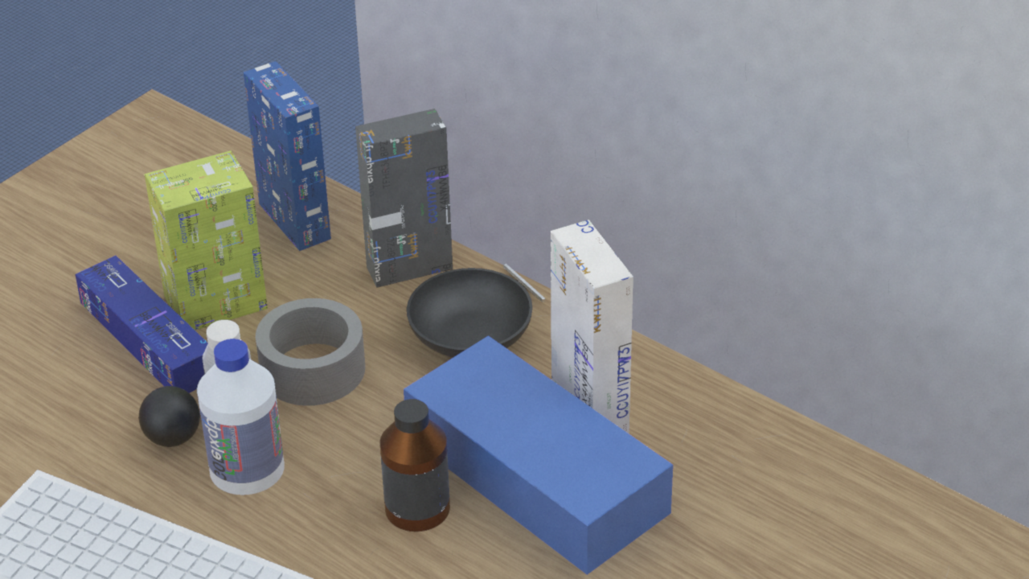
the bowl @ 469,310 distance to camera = 2.1 meters
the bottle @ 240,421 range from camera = 1.9 meters
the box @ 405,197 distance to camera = 2.1 meters
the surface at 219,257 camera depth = 2.0 meters
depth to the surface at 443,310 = 2.1 meters
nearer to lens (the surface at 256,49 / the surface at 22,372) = the surface at 22,372
